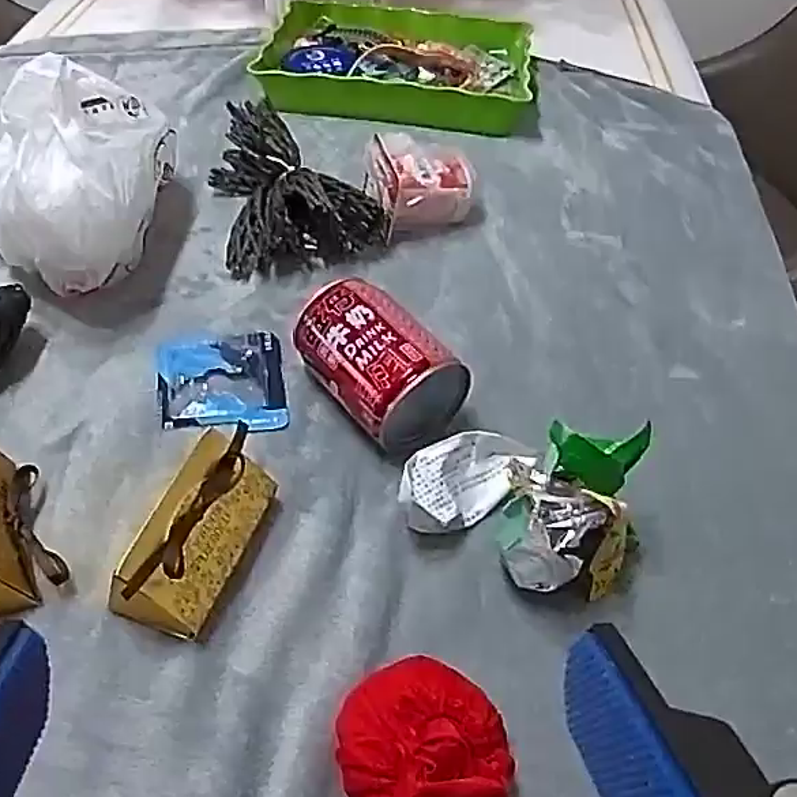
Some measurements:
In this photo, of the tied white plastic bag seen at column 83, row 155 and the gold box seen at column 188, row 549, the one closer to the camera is the gold box.
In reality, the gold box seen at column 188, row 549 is 5.1 centimetres wide.
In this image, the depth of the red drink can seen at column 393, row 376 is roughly 43.5 centimetres.
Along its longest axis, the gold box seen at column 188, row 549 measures 9.9 centimetres.
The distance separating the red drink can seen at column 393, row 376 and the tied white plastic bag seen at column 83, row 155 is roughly 22.1 centimetres.
